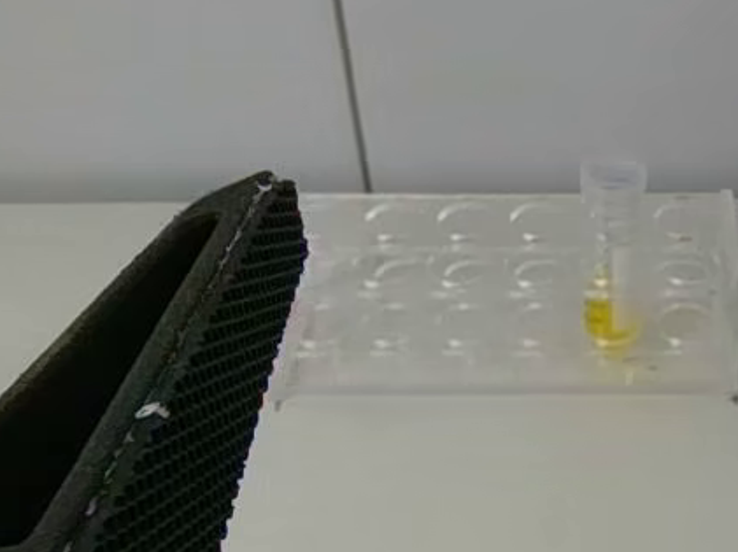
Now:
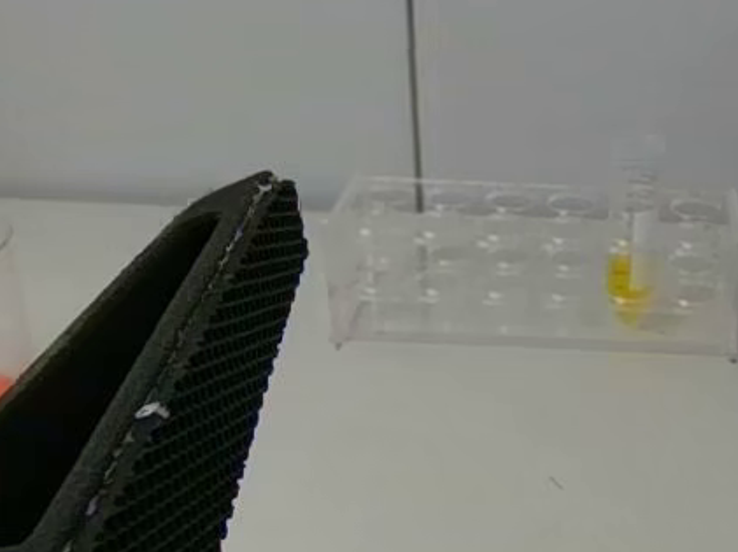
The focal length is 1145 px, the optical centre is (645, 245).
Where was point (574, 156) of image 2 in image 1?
[539, 125]
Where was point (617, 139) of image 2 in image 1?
[589, 104]
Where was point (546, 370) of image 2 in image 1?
[519, 428]
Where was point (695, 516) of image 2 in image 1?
out of view
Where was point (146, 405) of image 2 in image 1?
on the gripper
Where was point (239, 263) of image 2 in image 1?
on the gripper
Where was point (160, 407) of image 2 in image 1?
on the gripper
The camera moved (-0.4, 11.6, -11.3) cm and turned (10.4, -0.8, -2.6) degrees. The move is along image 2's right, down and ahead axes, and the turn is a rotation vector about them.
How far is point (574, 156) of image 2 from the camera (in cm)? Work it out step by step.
Match in image 1: (539, 125)
Lens distortion: small
Corrected for the turn = (539, 125) rotated by (-10.4, 0.8, 2.6) degrees = (556, 329)
Parallax in y = 329 − 156 = 173 px
Pixels from centre = 329 − 245 = 84 px
Depth = (focal length × move down − pixels from centre × move ahead) ÷ parallax = (1145 × 11.6 − 84 × (-11.3)) ÷ 173 = (13282 − (-949.2)) ÷ 173 = 14231.2 ÷ 173 = 82.3 cm
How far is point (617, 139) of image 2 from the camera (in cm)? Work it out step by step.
Match in image 1: (589, 104)
Lens distortion: small
Corrected for the turn = (589, 104) rotated by (-10.4, 0.8, 2.6) degrees = (607, 311)
Parallax in y = 311 − 139 = 172 px
Pixels from centre = 311 − 245 = 66 px
Depth = (focal length × move down − pixels from centre × move ahead) ÷ parallax = (1145 × 11.6 − 66 × (-11.3)) ÷ 172 = (13282 − (-745.8)) ÷ 172 = 14027.8 ÷ 172 = 81.6 cm
